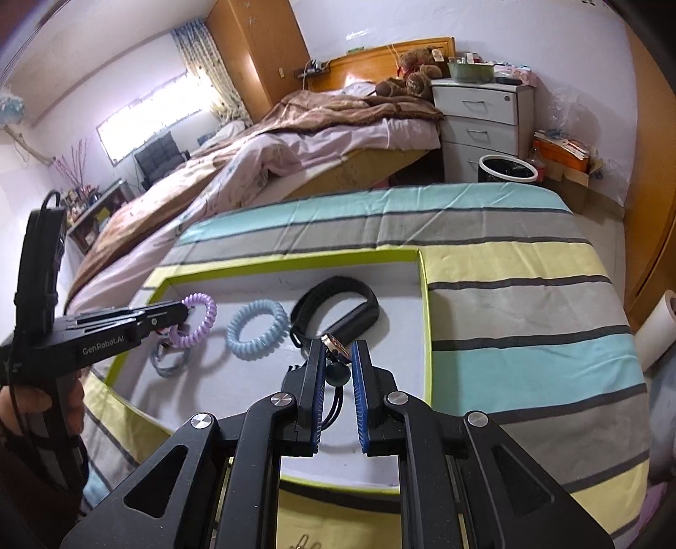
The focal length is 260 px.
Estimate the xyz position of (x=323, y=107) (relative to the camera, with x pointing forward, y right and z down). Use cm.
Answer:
(109.0, -6.1, -88.7)

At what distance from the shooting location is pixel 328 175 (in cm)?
82.0

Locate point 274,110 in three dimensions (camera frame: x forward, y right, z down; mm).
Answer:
(1768, -506, -1429)

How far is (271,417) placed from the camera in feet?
0.216

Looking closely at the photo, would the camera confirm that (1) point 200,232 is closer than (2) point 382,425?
No

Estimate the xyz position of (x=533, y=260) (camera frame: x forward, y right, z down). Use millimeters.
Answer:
(173, 167, -20)

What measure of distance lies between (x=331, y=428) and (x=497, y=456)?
10.8 cm

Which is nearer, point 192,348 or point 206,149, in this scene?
point 192,348

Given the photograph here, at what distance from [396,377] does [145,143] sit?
303.3 cm

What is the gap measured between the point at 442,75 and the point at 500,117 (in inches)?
16.21

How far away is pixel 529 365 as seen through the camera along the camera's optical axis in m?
0.123

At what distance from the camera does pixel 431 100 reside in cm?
91.4

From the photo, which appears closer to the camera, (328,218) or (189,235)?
(328,218)

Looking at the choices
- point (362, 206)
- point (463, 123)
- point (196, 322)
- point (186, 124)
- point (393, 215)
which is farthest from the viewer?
point (186, 124)

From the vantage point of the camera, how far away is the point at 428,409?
0.222 ft

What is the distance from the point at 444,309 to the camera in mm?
174

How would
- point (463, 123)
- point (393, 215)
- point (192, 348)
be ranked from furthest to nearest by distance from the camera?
point (463, 123)
point (393, 215)
point (192, 348)

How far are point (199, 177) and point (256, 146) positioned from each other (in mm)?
545

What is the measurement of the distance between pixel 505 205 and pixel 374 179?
2.568 feet

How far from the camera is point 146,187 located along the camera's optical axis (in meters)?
1.882

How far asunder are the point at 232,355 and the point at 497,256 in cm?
23.4

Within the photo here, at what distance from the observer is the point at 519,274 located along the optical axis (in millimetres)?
170

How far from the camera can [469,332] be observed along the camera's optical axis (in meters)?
0.155
